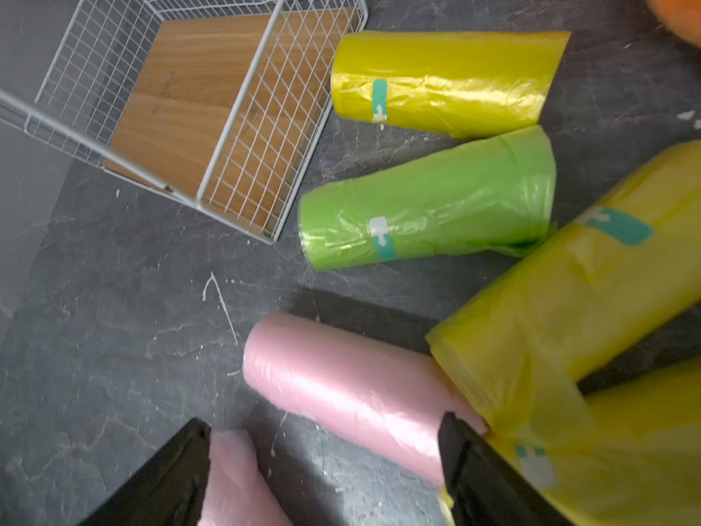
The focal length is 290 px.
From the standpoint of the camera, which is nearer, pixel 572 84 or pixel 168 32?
pixel 572 84

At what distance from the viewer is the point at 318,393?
0.160 m

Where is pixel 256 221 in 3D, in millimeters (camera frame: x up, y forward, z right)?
(31, 233, -77)

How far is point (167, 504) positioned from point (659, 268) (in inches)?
6.93

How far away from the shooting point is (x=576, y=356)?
0.122m

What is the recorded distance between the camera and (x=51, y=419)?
30.2 cm

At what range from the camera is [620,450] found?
11.1 cm

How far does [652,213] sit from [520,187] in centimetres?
4.6

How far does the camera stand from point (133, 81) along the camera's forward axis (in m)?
0.364

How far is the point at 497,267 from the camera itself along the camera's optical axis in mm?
181

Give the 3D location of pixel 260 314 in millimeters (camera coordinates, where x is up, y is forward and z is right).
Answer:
(-39, 233, -74)

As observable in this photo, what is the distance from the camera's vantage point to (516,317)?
13.3 centimetres

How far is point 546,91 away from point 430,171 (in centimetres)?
6.5

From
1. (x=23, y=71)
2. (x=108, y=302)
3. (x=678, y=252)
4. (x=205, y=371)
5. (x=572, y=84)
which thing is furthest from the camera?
(x=23, y=71)

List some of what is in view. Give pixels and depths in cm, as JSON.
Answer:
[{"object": "pink roll", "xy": [349, 391], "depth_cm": 15.4}]

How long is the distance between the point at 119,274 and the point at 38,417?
0.184m

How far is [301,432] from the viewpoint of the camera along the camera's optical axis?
201 mm

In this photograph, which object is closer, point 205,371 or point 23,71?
point 205,371
